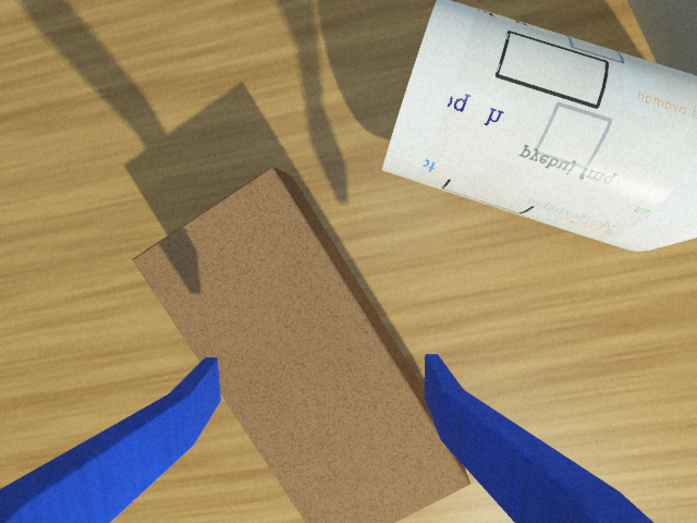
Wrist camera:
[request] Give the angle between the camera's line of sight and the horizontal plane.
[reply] About 82°
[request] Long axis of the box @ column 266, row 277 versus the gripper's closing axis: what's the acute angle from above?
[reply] About 59°
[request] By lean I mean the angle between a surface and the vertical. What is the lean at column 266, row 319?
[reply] About 90°
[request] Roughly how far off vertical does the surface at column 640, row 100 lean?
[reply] About 76°
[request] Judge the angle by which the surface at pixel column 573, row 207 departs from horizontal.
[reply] About 56°
